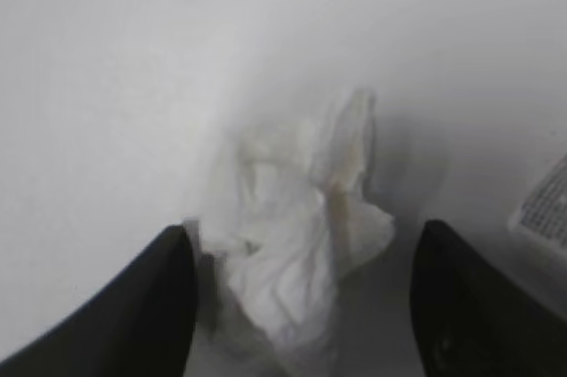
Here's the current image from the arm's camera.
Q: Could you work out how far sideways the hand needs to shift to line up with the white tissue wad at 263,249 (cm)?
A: Left 0.8 cm.
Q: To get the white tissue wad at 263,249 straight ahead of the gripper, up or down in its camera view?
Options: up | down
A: up
